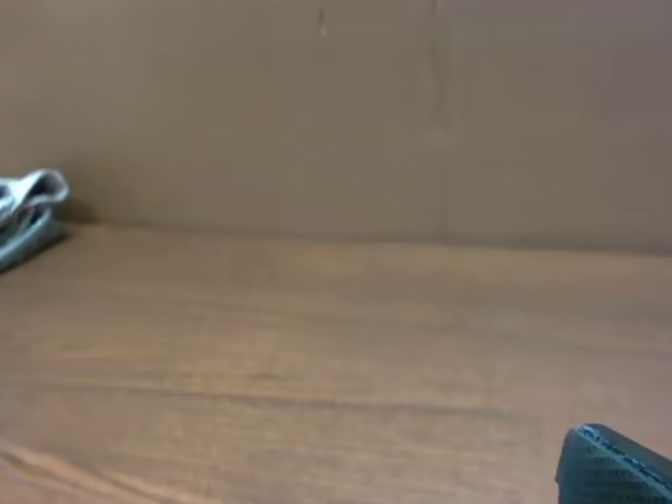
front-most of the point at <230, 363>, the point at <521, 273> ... the point at <230, 363>
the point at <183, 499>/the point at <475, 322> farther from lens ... the point at <475, 322>
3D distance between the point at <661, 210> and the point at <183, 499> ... 480 mm
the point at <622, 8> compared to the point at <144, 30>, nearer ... the point at <622, 8>
